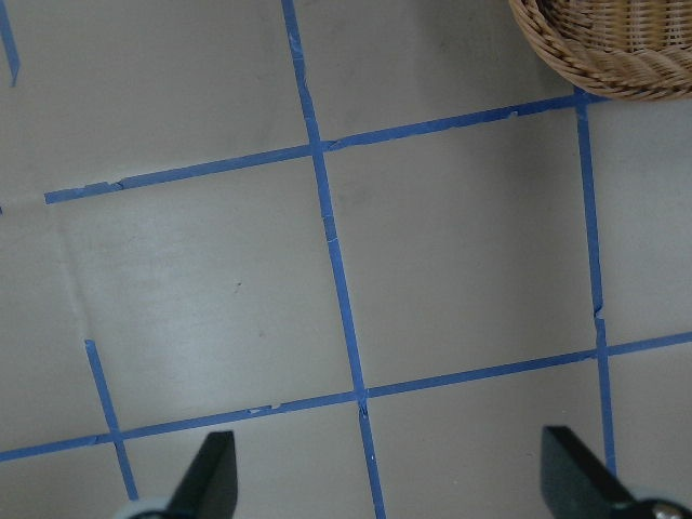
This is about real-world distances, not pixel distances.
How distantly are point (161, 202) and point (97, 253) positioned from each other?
77mm

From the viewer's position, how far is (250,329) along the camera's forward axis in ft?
1.558

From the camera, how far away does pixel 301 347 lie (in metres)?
0.479

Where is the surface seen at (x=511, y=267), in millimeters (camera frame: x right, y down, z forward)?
(153, 6, 467)

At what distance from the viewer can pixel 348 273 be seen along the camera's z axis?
0.465 m

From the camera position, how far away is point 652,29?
0.412 m

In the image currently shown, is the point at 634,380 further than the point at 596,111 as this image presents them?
Yes

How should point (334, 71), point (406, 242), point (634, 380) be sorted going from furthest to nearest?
point (634, 380) → point (406, 242) → point (334, 71)

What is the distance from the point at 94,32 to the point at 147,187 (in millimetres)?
134

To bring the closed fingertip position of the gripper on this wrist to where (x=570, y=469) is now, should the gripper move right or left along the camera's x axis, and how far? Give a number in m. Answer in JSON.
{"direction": "right", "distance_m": 0.044}

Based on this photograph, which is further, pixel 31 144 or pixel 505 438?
pixel 505 438

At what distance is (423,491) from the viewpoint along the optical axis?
514 mm

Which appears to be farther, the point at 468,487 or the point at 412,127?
the point at 468,487

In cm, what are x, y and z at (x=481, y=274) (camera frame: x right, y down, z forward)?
(12.5, 1.2, 46.8)

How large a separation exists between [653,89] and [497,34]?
13.0 cm

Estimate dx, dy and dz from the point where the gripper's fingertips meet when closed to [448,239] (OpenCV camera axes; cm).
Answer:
(8.0, -7.8, 30.0)

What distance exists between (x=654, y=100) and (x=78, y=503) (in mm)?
641

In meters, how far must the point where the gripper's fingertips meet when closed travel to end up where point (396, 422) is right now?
0.354

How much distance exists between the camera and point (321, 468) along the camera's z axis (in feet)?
1.663

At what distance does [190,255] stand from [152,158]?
9.2cm

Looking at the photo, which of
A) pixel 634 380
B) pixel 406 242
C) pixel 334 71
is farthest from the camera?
pixel 634 380

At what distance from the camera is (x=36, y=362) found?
47.9 cm

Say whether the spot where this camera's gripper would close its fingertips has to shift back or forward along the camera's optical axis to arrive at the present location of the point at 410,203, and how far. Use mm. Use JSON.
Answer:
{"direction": "forward", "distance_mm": 292}

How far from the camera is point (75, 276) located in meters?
0.463

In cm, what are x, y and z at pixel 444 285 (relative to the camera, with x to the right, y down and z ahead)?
(9.1, 2.3, 46.9)

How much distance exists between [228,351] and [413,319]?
17.9cm

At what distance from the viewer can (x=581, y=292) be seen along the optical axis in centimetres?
47.3
